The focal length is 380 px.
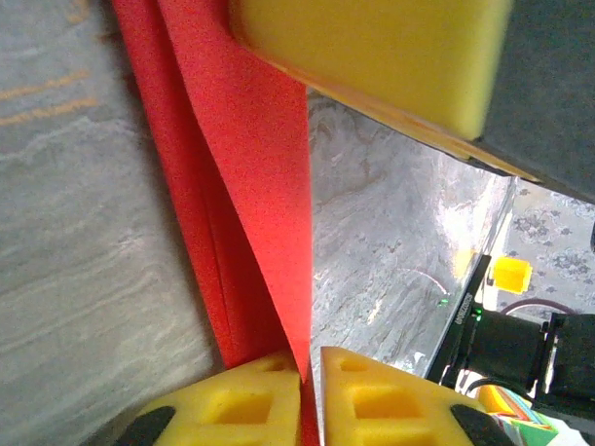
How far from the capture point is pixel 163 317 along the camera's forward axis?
71mm

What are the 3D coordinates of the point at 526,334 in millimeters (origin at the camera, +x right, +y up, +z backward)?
(200, -97, -325)

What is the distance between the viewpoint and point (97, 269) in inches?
2.33

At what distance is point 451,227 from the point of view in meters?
0.257

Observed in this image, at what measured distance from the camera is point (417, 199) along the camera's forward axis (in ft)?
0.599

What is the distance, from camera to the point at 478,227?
1.174 ft

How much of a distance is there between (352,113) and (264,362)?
74mm

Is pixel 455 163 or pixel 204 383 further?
pixel 455 163

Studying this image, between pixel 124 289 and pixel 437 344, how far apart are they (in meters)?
0.294

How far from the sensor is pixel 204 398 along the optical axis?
0.067 meters

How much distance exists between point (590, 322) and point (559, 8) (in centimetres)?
34.1

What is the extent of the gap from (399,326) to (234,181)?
6.30 inches

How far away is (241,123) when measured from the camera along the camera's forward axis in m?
0.070

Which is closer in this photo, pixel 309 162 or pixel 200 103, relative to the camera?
pixel 200 103

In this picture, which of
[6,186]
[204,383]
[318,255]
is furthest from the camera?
[318,255]

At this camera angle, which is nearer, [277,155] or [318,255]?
[277,155]

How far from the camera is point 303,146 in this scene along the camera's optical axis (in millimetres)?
87

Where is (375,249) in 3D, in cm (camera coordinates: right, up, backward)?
(3.1, -1.1, -15.1)

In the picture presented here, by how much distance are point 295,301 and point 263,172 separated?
32mm

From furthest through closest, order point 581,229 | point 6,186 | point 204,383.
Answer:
1. point 581,229
2. point 204,383
3. point 6,186

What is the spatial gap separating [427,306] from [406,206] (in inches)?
4.09

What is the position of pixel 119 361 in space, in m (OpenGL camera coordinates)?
(-0.031, -0.024, -0.065)

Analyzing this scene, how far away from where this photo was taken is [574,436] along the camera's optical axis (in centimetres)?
62.0
